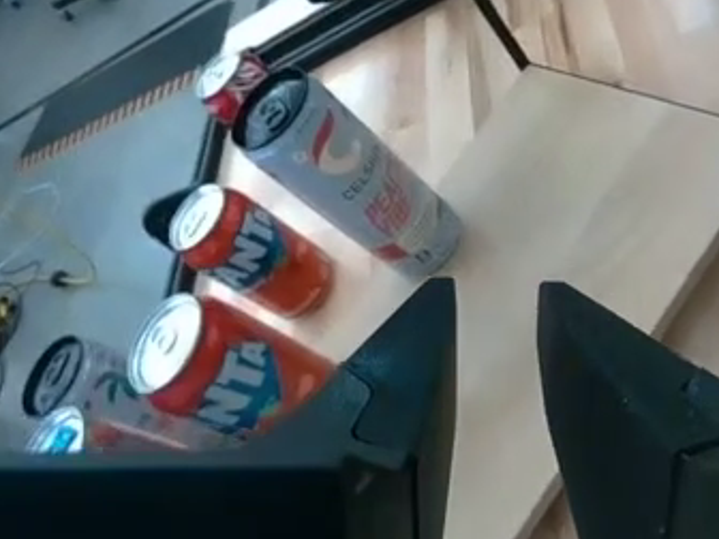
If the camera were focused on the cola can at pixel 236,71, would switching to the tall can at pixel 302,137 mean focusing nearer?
yes

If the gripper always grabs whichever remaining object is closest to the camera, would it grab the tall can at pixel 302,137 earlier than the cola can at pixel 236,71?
yes

